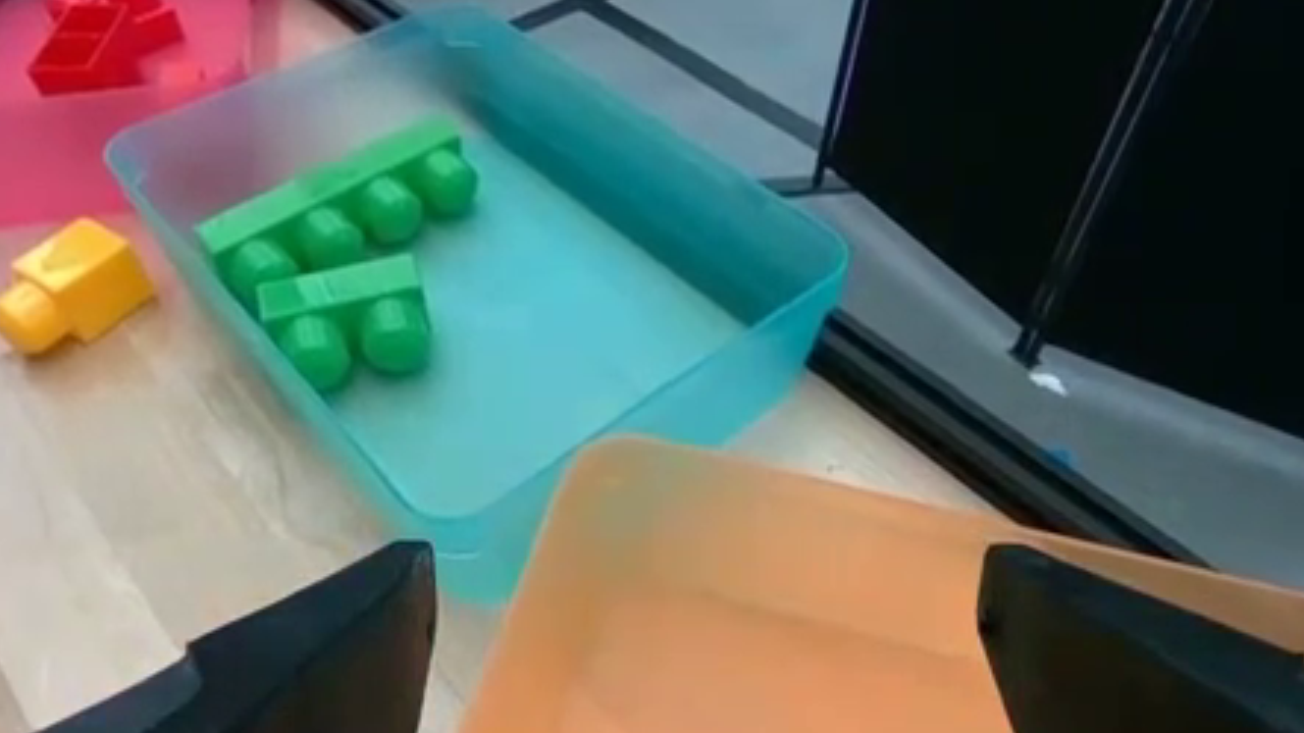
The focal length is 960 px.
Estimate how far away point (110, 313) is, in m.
0.405
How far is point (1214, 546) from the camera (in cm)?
131.7
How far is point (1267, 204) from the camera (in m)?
1.214
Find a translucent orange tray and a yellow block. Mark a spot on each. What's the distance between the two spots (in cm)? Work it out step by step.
Translucent orange tray: pixel (737, 731), depth ≈ 29.8 cm
Yellow block: pixel (83, 287), depth ≈ 39.2 cm
Gap in the image plane ≈ 30.1 cm
Depth gap = 39.2 - 29.8 = 9.4 cm
Straight-line distance = sqrt(gap in the image plane^2 + depth gap^2) = sqrt(30.1^2 + 9.4^2) = 31.5 cm
